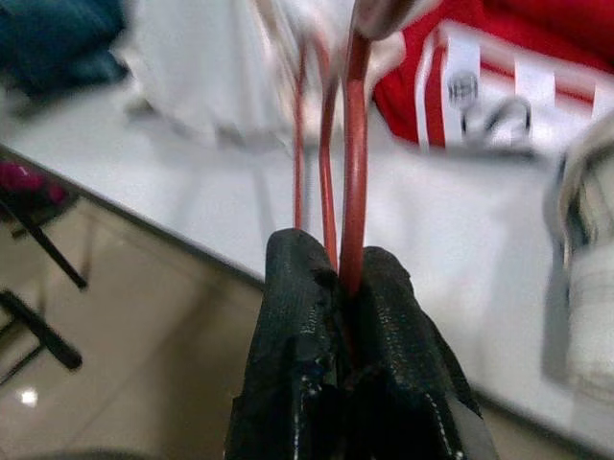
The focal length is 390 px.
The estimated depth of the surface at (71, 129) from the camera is 30.7 cm.
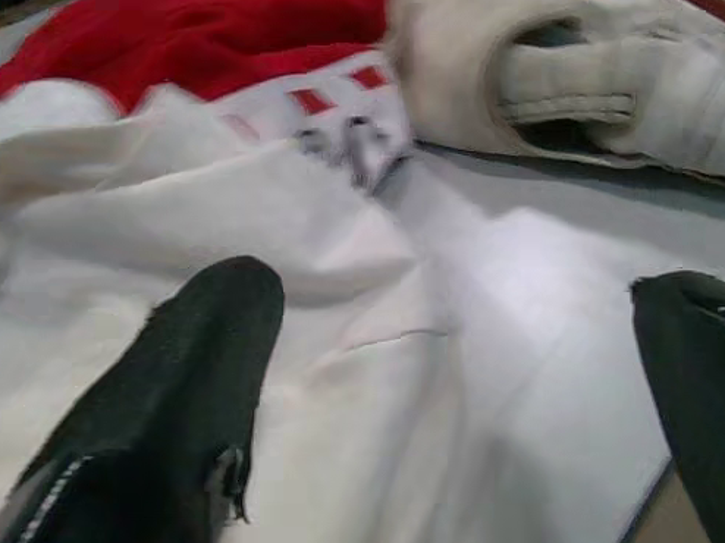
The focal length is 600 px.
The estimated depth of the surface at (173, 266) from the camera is 15.6 cm.
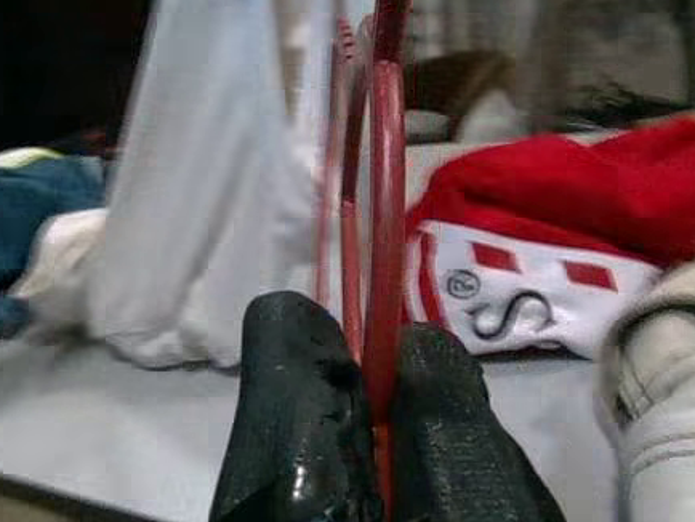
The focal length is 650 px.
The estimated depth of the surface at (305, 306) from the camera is 8.5 cm.
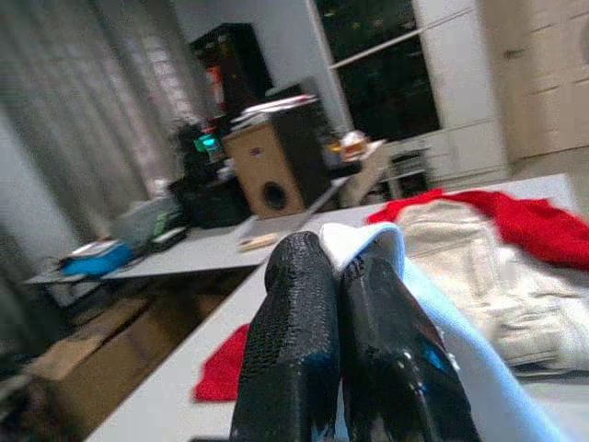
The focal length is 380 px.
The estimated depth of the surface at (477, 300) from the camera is 53.4 cm.
